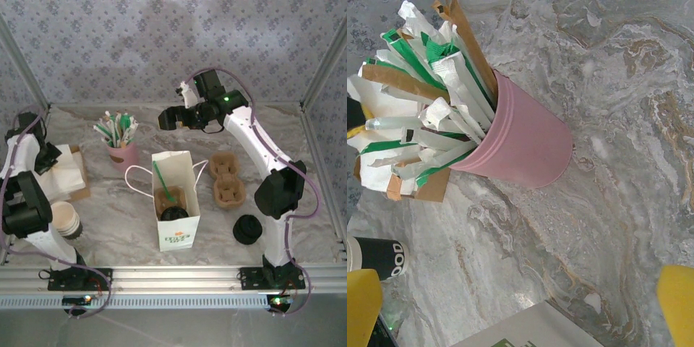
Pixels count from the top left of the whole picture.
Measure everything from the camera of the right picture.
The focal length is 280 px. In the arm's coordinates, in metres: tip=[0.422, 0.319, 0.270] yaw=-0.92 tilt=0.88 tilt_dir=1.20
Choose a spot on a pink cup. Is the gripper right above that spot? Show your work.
Pink cup: at (526, 141)
Spot straight below the gripper: (646, 259)
Offset right in the image ≈ -0.079 m
Offset up in the image ≈ 0.117 m
Image right, in the arm's axes = (cos(yaw), sin(yaw)) = (cos(-0.92), sin(-0.92)) = (0.606, -0.796)
Image up, in the arm's axes = (-sin(yaw), cos(yaw)) = (0.796, 0.606)
Move = offset right × image right + offset up × image up = -0.079 × (0.606, -0.796) + 0.117 × (0.796, 0.606) = (0.045, 0.134) m
Target = tip + move = (0.422, 0.319) + (0.045, 0.134) = (0.467, 0.453) m
Distance to move = √(0.045² + 0.134²) = 0.141 m
Lined up (within 0.02 m)? 0.141 ≥ 0.02, so no
